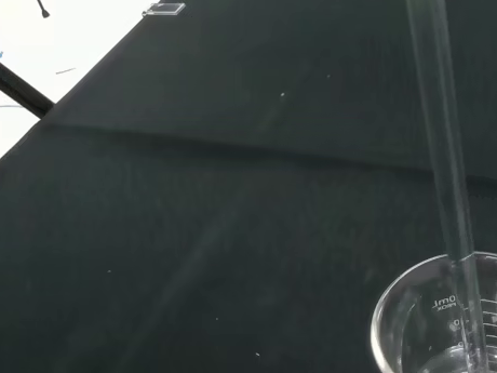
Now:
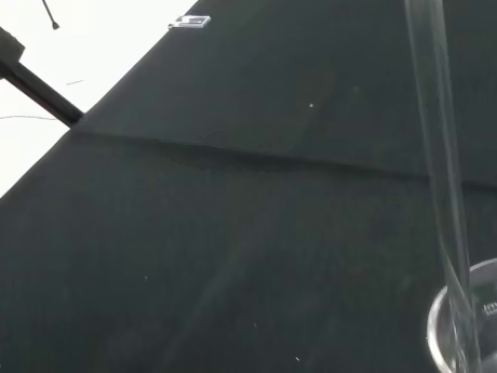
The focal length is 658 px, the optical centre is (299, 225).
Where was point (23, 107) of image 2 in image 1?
hidden
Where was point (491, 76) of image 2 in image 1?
[463, 63]
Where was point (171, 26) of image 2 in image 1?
[145, 14]
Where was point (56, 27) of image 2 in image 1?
[46, 15]
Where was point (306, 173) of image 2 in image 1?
[274, 164]
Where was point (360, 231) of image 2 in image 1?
[326, 224]
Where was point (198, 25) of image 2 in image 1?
[172, 12]
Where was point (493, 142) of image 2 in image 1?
[462, 131]
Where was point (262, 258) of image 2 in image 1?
[226, 252]
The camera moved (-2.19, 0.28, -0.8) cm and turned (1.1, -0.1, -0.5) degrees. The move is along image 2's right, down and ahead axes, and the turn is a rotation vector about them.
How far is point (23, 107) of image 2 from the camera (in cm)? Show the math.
Same point in image 1: hidden, so can't triangulate
Depth by eye ≈ 218.7 cm
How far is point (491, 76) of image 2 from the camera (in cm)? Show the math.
Same point in image 1: (463, 63)
Lens distortion: small
With the camera's turn undone = (463, 63) rotated by (-1.1, 0.1, 0.5) degrees = (465, 78)
Parallax in x = 465 - 491 = -26 px
Pixels from centre = 465 - 299 = 166 px
Depth = (focal length * move right - pixels from centre * move ahead) / parallax = (658 * (-2.19) - 166 * (-0.8)) / (-26) = (-1441.02 - (-132.8)) / (-26) = -1308.22 / (-26) = 50.3 cm
